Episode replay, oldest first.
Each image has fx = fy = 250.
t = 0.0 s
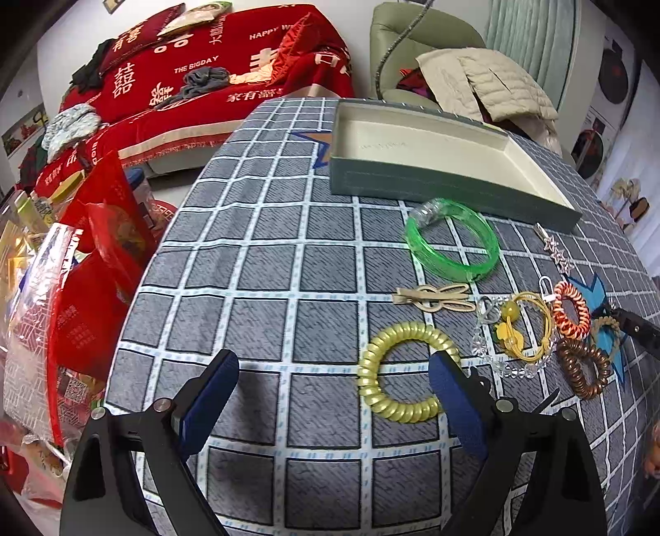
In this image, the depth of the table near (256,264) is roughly 0.16 m.
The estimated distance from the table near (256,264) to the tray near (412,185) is 0.14 m.
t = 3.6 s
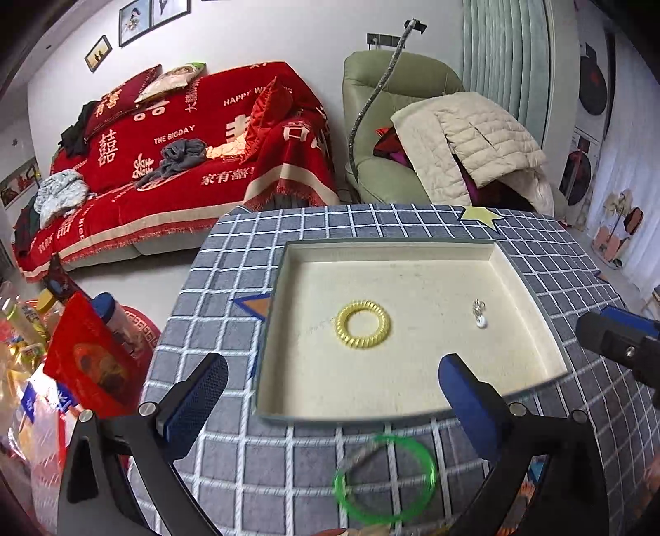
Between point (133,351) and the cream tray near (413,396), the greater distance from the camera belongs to point (133,351).
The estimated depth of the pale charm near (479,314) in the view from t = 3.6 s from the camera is 0.25 m.
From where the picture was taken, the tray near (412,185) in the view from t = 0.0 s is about 0.19 m away.
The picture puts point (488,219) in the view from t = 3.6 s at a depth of 0.41 m.
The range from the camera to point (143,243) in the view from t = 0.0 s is 0.39 m.
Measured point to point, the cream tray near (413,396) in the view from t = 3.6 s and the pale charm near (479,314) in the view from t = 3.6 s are 0.12 m apart.
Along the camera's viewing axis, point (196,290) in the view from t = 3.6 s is 0.29 m out.
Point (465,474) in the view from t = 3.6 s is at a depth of 0.14 m.
